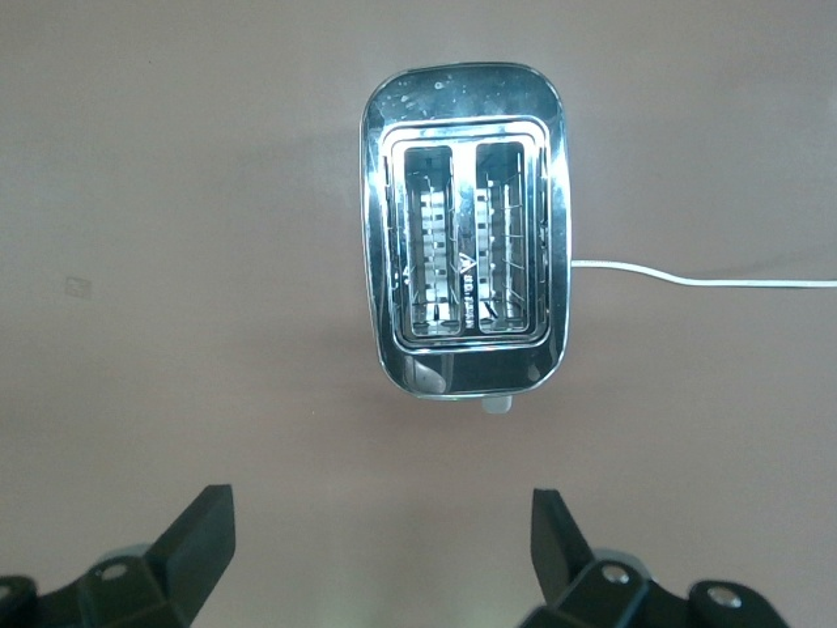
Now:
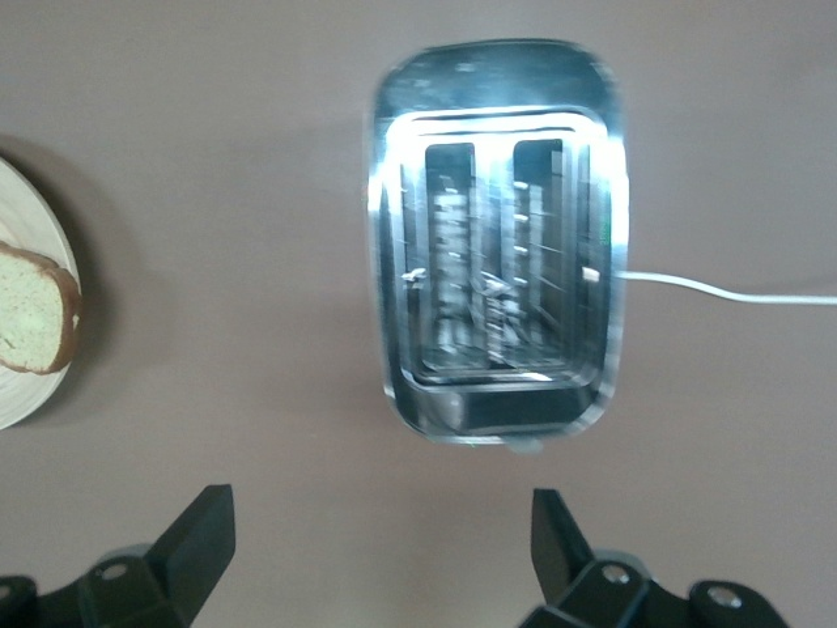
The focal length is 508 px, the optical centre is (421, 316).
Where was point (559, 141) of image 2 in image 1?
[521, 145]
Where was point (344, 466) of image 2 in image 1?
[341, 440]
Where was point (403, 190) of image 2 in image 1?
[388, 185]
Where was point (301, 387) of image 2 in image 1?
[301, 369]
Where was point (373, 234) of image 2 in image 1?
[367, 223]
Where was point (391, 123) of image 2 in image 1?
[380, 132]
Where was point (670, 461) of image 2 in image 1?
[632, 429]
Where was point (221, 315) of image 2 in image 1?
[229, 305]
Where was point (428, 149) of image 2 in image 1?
[410, 152]
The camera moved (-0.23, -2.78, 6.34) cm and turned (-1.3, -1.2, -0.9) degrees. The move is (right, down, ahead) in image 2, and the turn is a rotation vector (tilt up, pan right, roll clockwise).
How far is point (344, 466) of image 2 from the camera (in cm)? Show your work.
Same point in image 1: (341, 440)
Lens distortion: small
Without the rotation = (341, 440) rotated by (1.3, 1.2, 0.9) degrees = (350, 426)
Parallax in y = 426 - 466 = -40 px
Pixels from centre = 426 - 316 = 110 px
Depth = (focal length · move down - pixels from centre · move ahead) / parallax = (508 · (-2.78) - 110 · 6.34) / (-40) = (-1412.24 - 697.4) / (-40) = -2109.64 / (-40) = 52.7 cm
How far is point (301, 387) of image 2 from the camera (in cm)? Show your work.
Same point in image 1: (301, 369)
Lens distortion: small
Without the rotation = (301, 369) rotated by (1.3, 1.2, 0.9) degrees = (312, 355)
Parallax in y = 355 - 387 = -32 px
Pixels from centre = 355 - 316 = 39 px
Depth = (focal length · move down - pixels from centre · move ahead) / parallax = (508 · (-2.78) - 39 · 6.34) / (-32) = (-1412.24 - 247.26) / (-32) = -1659.5 / (-32) = 51.9 cm
